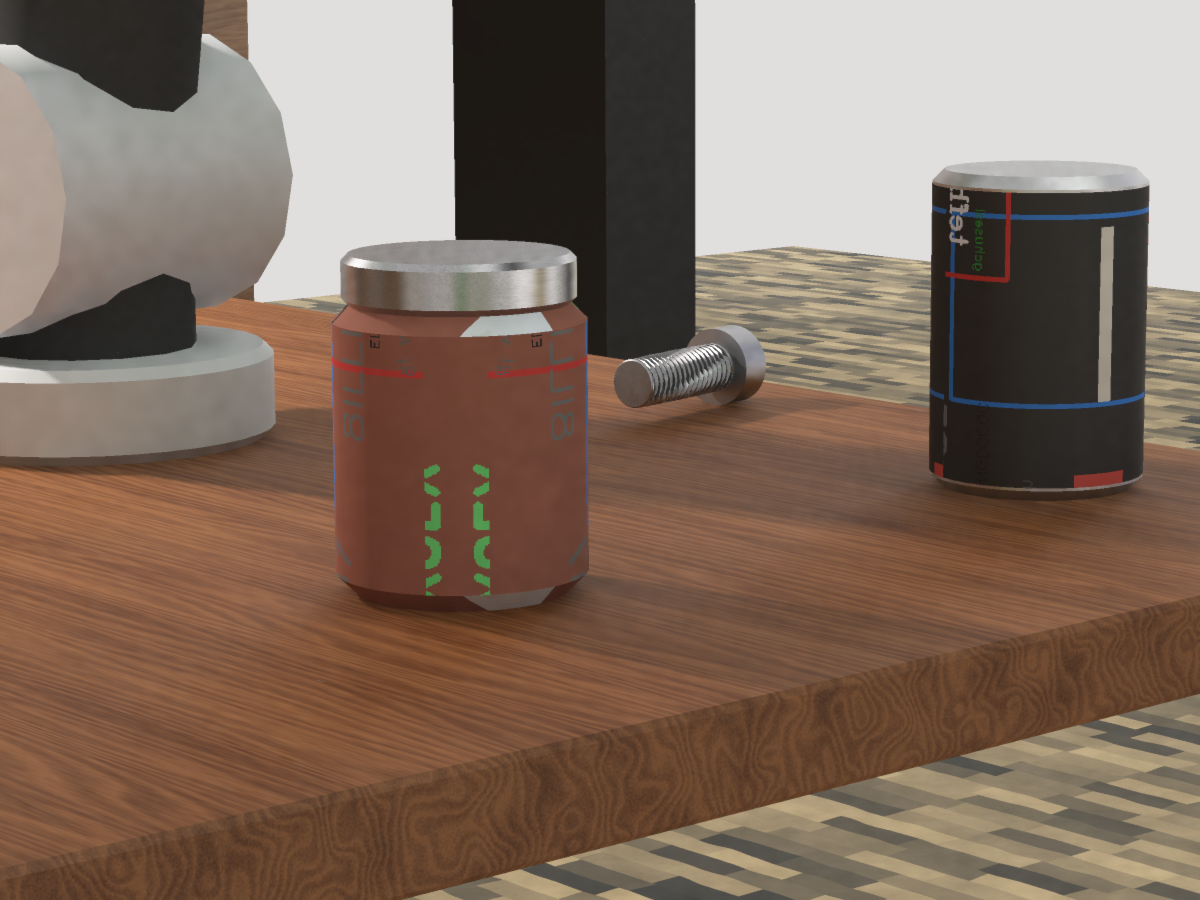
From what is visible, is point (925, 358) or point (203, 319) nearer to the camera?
point (203, 319)

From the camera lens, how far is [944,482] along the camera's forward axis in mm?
1135

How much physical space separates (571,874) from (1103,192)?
1.776 meters

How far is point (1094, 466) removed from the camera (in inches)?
43.86

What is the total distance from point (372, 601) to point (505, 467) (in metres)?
0.060

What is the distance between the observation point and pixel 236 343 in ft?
4.120

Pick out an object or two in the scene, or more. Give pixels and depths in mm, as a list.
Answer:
- jar (460, 425): 937 mm
- bolt (696, 370): 1296 mm

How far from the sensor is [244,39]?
620.8cm

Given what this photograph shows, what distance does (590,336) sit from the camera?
372.2cm

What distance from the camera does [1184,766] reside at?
3136mm

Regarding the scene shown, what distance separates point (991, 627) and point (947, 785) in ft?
7.127

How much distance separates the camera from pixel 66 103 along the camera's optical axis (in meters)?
1.178

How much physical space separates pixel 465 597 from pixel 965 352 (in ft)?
0.812

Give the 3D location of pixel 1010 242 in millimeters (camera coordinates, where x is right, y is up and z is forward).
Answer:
(137, 69, 1101)

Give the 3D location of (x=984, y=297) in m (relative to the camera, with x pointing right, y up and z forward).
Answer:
(0.130, 0.051, 1.108)

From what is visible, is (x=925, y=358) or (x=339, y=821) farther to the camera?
(x=925, y=358)

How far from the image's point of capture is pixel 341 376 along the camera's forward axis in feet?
3.136

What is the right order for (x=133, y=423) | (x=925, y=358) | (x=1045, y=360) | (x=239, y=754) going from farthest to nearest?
(x=925, y=358), (x=133, y=423), (x=1045, y=360), (x=239, y=754)
